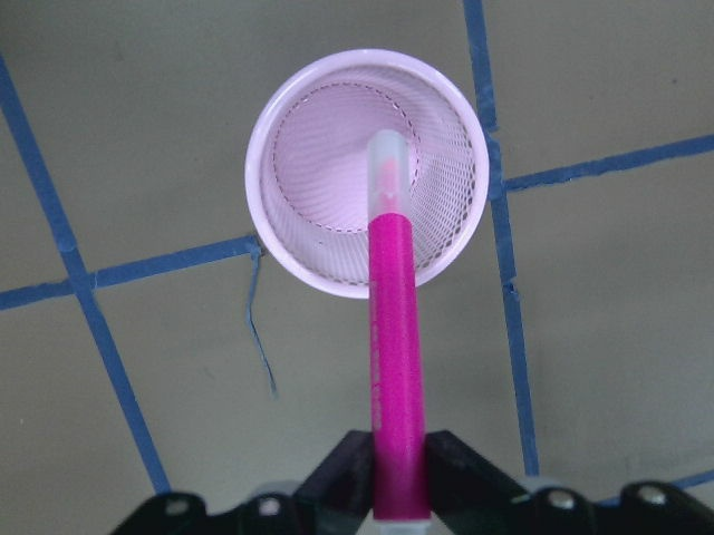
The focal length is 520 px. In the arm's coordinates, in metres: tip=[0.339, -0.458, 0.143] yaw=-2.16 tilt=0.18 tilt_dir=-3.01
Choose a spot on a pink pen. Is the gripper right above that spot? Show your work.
Pink pen: pixel (403, 512)
Spot straight below the gripper: (348, 302)
Error right in the picture: about -0.003 m
Error up in the picture: about -0.003 m
Picture right, in the arm's axes = (cos(yaw), sin(yaw)) = (cos(-2.16), sin(-2.16)) = (-0.556, -0.831)
Picture up, in the arm's axes = (-sin(yaw), cos(yaw)) = (0.831, -0.556)
Move = error right * picture right + error up * picture up = -0.003 * (-0.556, -0.831) + (-0.003) * (0.831, -0.556) = (-0.001, 0.004) m
New position = tip + move = (0.339, -0.458) + (-0.001, 0.004) = (0.338, -0.454) m
Length of the move = sqrt((-0.001)^2 + 0.004^2) = 0.004 m
Lined up (within 0.02 m)? 0.004 < 0.02, so yes
